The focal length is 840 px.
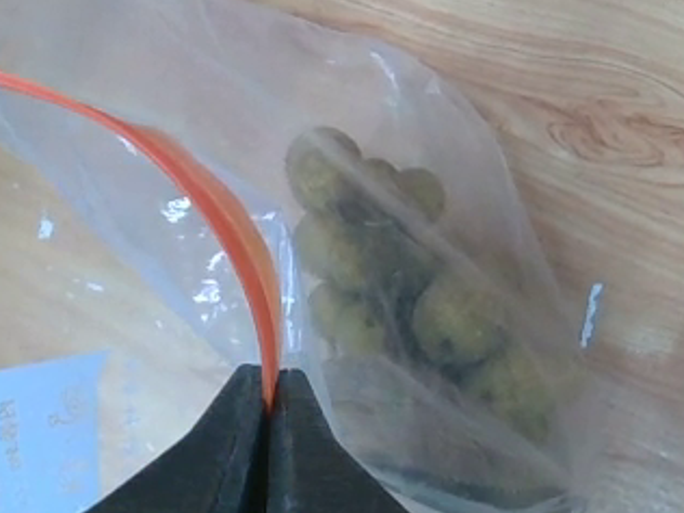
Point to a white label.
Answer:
(35, 403)

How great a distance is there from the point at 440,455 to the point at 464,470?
0.036ft

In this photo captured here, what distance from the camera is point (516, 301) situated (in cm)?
33.5

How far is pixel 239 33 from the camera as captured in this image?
39.7cm

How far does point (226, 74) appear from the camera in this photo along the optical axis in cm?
39.7

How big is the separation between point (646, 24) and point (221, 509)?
0.32m

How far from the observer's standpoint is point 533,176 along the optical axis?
352 millimetres

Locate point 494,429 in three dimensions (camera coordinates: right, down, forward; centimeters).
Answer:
(5.7, 6.5, 31.8)

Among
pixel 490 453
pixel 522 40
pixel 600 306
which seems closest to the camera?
pixel 490 453

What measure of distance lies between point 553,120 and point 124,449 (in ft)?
0.77

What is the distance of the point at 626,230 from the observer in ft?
1.11

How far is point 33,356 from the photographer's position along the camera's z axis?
1.282 feet

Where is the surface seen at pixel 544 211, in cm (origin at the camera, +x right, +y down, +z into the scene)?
(8.2, -1.8, 34.8)

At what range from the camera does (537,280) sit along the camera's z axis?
0.34 metres

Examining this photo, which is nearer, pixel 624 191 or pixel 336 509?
pixel 336 509

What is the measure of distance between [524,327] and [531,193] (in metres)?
0.06

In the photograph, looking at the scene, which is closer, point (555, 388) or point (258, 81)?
point (555, 388)

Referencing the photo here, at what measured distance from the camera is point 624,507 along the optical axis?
32.0 cm
